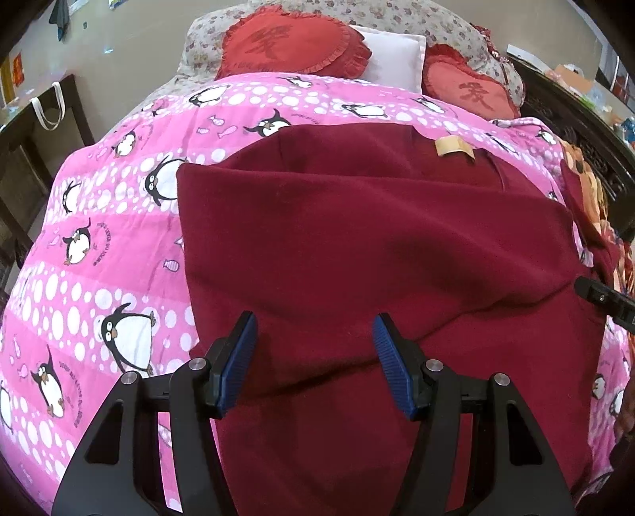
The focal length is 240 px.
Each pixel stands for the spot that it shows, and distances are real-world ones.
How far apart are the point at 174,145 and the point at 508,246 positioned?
1.016 ft

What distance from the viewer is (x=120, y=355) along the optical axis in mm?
122

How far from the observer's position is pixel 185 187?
0.435 ft

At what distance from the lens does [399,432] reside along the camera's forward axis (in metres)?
0.109

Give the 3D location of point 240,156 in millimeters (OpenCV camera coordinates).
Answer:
(-55, -76, 165)

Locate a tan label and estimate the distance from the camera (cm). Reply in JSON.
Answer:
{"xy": [455, 148], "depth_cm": 17.3}

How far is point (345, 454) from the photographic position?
0.103 metres

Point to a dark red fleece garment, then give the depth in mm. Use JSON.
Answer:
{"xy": [377, 246], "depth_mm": 140}

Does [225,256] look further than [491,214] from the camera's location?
No

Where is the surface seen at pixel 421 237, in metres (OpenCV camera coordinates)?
(0.065, -0.013, 0.138)

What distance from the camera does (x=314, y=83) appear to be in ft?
0.894

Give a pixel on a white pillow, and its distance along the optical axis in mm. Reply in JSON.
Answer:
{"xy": [393, 56], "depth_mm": 473}

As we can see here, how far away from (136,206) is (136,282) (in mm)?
76

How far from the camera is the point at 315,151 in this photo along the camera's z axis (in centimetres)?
16.8

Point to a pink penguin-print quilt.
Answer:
(99, 238)

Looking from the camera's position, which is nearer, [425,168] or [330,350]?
[330,350]

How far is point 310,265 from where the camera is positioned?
139mm

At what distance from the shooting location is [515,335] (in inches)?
5.21

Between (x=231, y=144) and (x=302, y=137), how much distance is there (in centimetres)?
7.1

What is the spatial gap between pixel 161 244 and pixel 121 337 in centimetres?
8.0

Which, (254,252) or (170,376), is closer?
(170,376)
